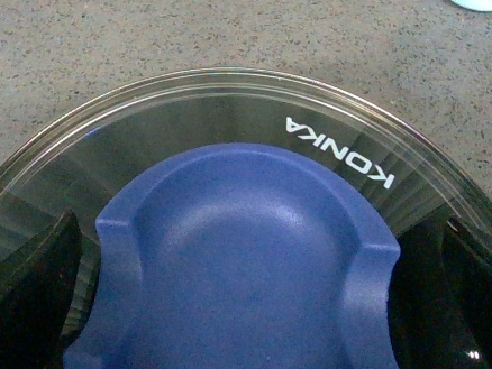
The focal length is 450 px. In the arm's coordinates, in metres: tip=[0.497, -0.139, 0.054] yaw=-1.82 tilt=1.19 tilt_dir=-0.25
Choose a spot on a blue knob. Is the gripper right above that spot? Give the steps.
Blue knob: at (238, 310)
Where the gripper would land: (253, 231)
Gap right in the picture ≈ -0.005 m
Gap up in the picture ≈ -0.021 m
Picture right, in the arm's axes = (cos(yaw), sin(yaw)) = (cos(-1.82), sin(-1.82)) = (-0.247, -0.969)
Picture up, in the arm's axes = (-sin(yaw), cos(yaw)) = (0.969, -0.247)
Move = gap right · picture right + gap up · picture up = -0.005 · (-0.247, -0.969) + (-0.021) · (0.969, -0.247) = (-0.019, 0.010) m
Goal = tip + move = (0.497, -0.139) + (-0.019, 0.010) = (0.478, -0.129) m
Length of the move = √((-0.019)² + 0.010²) = 0.021 m
Lined up (within 0.02 m)? 0.021 ≥ 0.02, so no
